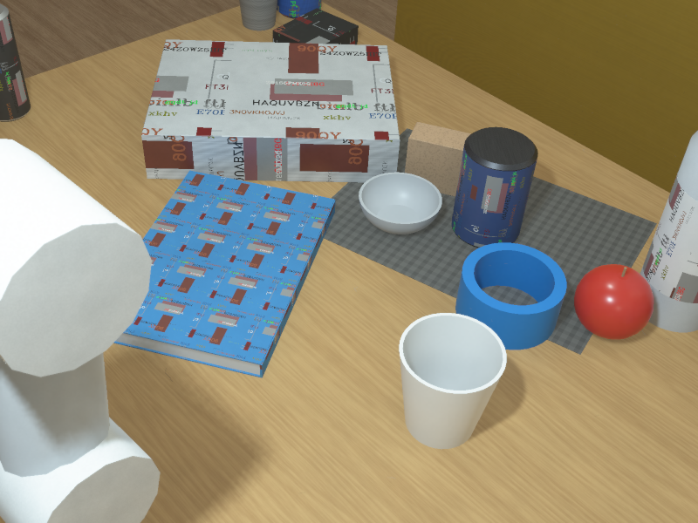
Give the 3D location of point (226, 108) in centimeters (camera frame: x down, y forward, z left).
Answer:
(-17.4, 98.0, 13.9)

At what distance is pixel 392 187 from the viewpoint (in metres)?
0.956

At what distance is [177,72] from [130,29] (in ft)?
5.212

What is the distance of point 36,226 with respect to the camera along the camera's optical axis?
13.75 inches

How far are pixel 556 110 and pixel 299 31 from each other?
1.519 feet

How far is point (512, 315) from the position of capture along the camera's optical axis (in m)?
0.778

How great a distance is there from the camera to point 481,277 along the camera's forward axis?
854mm

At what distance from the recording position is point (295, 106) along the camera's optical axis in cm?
98.9

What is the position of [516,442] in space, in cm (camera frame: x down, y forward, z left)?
(15.3, 73.0, -14.2)

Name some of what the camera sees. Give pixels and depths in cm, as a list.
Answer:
- box (436, 155): 94.9 cm
- bowl (400, 202): 95.6 cm

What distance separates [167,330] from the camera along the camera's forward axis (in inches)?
30.73

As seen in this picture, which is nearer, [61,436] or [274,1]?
[61,436]

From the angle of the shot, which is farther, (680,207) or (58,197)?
(680,207)

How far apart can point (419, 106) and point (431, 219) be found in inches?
10.50

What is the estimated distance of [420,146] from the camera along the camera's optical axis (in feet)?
3.114

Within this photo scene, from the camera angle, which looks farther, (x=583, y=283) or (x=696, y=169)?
(x=583, y=283)

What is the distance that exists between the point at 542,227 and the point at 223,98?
0.390 metres

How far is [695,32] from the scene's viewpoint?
116.5 cm
